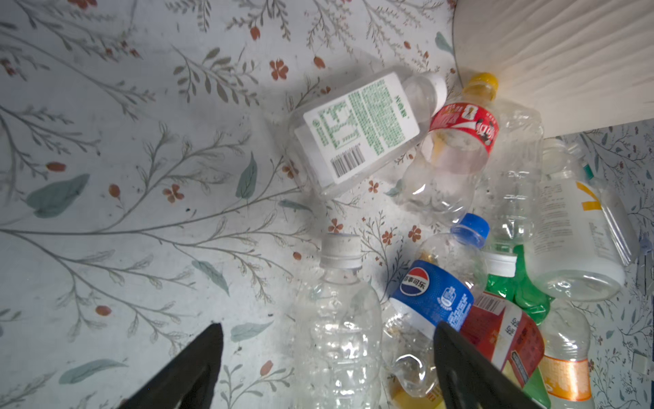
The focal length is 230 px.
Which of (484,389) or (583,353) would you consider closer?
(484,389)

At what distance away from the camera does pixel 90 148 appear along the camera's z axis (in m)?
0.15

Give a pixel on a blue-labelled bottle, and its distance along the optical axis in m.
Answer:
(430, 295), 0.184 m

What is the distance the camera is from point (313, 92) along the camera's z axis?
206mm

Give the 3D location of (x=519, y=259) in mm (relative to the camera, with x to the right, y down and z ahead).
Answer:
(208, 56, 249)

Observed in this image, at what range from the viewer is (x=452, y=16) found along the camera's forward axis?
0.914ft

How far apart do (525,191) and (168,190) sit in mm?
311

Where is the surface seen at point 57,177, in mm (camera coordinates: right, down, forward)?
(-165, -15, 140)

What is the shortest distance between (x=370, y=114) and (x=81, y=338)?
0.781 ft

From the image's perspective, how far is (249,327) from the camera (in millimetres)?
178

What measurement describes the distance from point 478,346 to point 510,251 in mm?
99

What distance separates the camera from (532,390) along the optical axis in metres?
0.22

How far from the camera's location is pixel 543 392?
0.734 feet

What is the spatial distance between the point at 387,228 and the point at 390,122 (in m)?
0.10

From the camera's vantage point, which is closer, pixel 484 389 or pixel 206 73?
pixel 484 389

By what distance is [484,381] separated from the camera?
65mm

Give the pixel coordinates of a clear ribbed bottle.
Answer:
(336, 353)

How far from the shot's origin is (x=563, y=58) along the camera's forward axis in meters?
0.20

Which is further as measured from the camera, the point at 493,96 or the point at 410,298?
the point at 493,96
